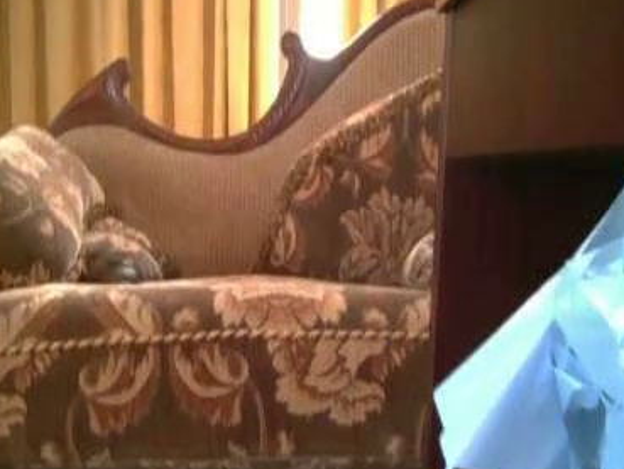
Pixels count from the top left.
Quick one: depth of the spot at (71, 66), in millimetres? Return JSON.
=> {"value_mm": 2352}
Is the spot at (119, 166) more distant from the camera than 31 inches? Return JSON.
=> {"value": true}
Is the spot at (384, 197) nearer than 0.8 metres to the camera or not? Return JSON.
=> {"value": false}
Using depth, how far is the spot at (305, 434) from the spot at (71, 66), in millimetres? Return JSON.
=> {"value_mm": 1936}
